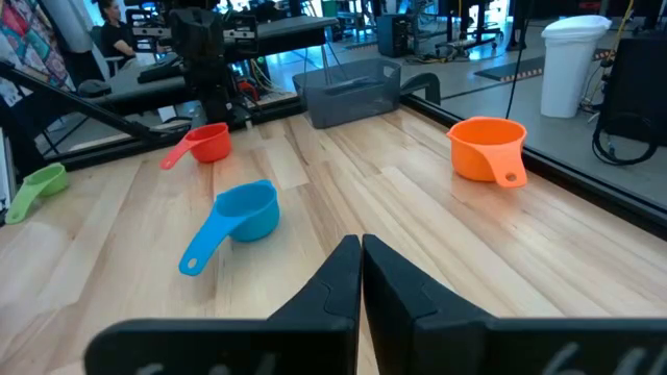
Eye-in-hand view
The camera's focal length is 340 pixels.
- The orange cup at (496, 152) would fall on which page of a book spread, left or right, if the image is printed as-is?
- right
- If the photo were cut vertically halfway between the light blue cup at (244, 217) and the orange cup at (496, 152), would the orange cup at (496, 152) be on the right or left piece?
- right
